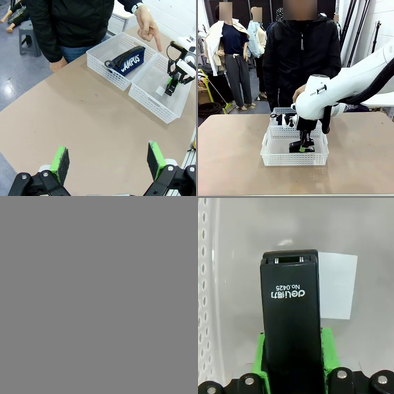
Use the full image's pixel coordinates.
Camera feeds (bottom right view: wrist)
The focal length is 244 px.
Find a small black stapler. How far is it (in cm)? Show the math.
Location: (291, 323)
Opposite edges: (264, 345), (321, 342)
Span in pixels = √((321 - 264)² + (345 - 342)²) = 57 px
Real span ≈ 2.8 cm
Depth = focal length × real span / span in pixels = 244 × 2.8 / 57 = 12.0 cm
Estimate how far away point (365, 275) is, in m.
0.180
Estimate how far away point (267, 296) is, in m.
0.111
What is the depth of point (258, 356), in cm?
12.3
